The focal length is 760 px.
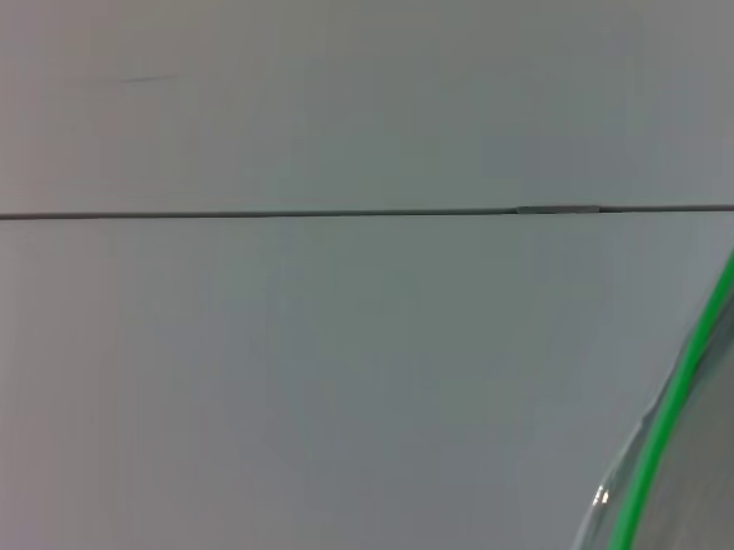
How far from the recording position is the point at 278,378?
17.21 inches

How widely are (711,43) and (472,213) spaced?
16.4 centimetres

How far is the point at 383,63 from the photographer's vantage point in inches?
18.15

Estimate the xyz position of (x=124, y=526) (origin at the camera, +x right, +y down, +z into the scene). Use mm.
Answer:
(-134, 139, 421)

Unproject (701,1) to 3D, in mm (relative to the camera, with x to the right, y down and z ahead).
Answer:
(191, -156, 446)

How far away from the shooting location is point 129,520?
0.423m

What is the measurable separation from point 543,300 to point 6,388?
31.2 centimetres

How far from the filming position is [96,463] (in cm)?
43.2

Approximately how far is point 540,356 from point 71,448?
269 mm

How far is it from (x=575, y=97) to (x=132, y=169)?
26.6 centimetres

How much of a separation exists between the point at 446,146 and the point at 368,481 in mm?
197

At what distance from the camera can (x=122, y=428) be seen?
43.6 centimetres

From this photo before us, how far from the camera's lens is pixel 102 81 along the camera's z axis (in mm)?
474

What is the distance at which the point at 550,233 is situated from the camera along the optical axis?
44.1 cm

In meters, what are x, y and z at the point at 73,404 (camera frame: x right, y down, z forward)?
(-0.169, 0.075, 0.440)

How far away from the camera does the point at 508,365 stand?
42.9cm

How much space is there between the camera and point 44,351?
44.8 cm

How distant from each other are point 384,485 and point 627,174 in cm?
22.1
